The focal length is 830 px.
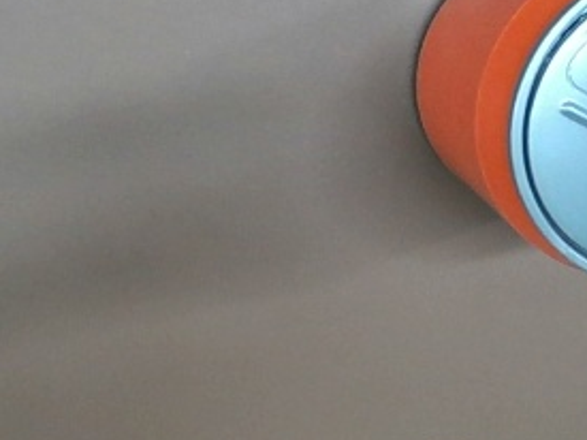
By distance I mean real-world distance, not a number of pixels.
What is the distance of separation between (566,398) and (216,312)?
0.941 ft

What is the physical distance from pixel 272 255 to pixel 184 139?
0.11 metres

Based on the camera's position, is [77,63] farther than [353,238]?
No

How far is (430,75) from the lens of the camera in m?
0.55

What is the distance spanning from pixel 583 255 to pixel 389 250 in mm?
225

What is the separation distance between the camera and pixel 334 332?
657 millimetres

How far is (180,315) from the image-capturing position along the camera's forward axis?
25.50 inches

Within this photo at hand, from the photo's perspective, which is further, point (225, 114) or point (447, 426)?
point (447, 426)

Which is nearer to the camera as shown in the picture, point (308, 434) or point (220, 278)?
point (220, 278)

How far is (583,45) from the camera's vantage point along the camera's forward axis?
0.40 meters

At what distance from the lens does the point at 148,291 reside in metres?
0.64

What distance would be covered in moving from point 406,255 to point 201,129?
183mm

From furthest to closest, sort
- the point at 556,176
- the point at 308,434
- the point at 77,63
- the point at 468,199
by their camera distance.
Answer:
the point at 308,434 > the point at 468,199 > the point at 77,63 > the point at 556,176

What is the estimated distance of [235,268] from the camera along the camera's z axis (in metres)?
0.64

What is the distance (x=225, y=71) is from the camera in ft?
1.94

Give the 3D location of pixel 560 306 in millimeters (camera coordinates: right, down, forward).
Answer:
(205, 66, 657)

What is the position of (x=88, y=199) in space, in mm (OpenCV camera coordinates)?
(-155, -16, 617)

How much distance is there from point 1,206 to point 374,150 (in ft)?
0.93

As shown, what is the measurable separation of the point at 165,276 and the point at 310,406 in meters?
0.16

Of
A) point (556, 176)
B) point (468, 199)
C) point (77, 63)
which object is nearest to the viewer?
point (556, 176)

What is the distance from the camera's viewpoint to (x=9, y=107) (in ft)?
1.95

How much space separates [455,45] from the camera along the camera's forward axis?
50.0 cm

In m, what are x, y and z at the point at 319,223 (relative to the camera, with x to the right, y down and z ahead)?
(0.018, 0.002, 0.629)
